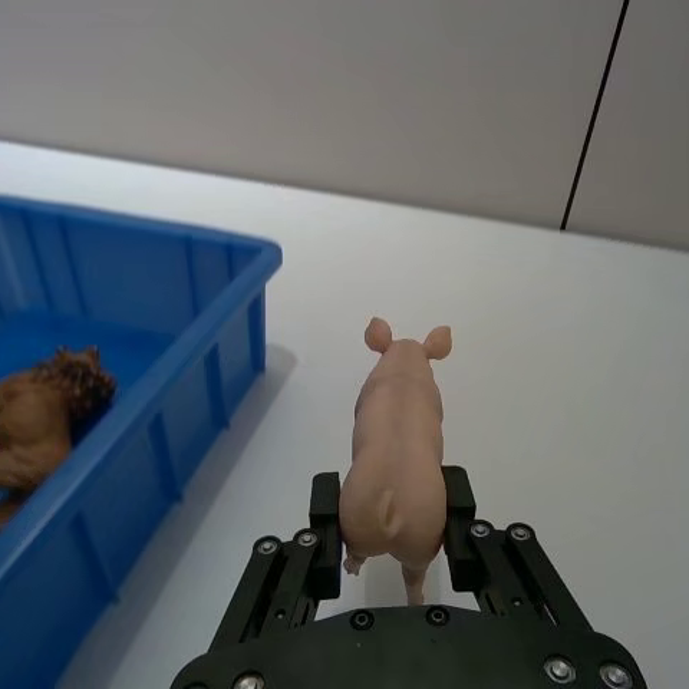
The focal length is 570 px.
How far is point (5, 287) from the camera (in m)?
0.328
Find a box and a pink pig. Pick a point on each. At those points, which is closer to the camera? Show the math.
Box: at (188, 402), depth ~ 23.3 cm
Pink pig: at (396, 432), depth ~ 16.5 cm
Comparison: 16.5 < 23.3
Closer to the camera: pink pig
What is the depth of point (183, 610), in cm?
20.4
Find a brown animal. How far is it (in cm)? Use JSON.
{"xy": [25, 422], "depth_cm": 22.6}
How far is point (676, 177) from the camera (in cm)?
48.0
